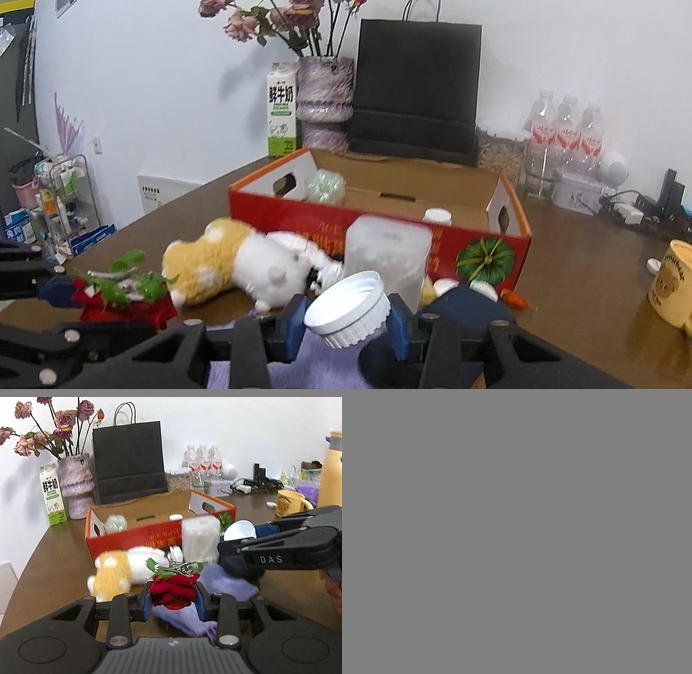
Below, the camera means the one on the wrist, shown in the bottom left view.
### Give me the depth of the purple cloth pouch at x=226, y=585.
(1) 260 mm (2) 121 mm
1

### Give me the depth of the red fabric rose at x=173, y=591.
(1) 67 mm (2) 20 mm (3) 123 mm (4) 36 mm
3

### Give me the depth of the spot at pixel x=134, y=531.
(1) 341 mm (2) 181 mm (3) 643 mm
1

### Give me the depth of the spot at pixel x=21, y=560.
(1) 1564 mm (2) 716 mm
2

### Give me the depth of the spot at pixel x=144, y=631.
(1) 218 mm (2) 435 mm
1

### Give me the depth of the spot at pixel x=133, y=420.
(1) 408 mm (2) 151 mm (3) 669 mm (4) 248 mm
3

### Is the spot at pixel x=178, y=418 nearer to the camera than the spot at pixel x=245, y=460, or the other way round?
(1) the spot at pixel x=245, y=460 (2) the spot at pixel x=178, y=418
2

